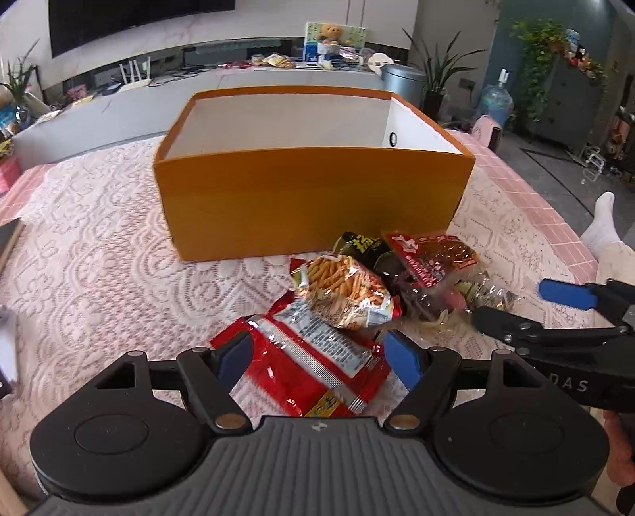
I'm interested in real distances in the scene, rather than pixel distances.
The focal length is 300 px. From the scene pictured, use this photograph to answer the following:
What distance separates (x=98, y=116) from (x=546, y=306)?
6.555 feet

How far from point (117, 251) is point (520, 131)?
300.5 cm

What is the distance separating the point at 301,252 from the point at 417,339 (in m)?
0.140

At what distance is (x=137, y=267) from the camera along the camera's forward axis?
0.880ft

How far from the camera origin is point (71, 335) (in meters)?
0.204

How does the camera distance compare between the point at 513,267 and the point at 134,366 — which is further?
the point at 513,267

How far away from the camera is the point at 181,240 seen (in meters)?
0.253

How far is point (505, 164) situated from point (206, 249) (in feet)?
2.069

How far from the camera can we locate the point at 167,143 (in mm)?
225

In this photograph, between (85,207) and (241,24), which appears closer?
(85,207)

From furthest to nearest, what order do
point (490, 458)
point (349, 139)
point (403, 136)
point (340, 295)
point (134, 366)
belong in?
point (349, 139), point (403, 136), point (340, 295), point (134, 366), point (490, 458)

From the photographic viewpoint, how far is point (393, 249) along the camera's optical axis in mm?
250

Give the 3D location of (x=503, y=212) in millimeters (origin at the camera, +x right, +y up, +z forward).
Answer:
(290, 84, 396)

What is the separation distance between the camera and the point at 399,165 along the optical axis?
241mm

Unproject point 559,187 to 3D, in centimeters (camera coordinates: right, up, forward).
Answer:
(168.3, 55.0, 151.1)

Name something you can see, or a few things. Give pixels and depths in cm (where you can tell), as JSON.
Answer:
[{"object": "open orange box", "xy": [309, 203], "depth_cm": 25.3}, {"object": "white lace cloth", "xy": [99, 254]}, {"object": "flat red packet", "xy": [306, 361], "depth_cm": 19.2}]

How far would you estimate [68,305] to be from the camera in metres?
0.224

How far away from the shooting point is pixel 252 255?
287mm
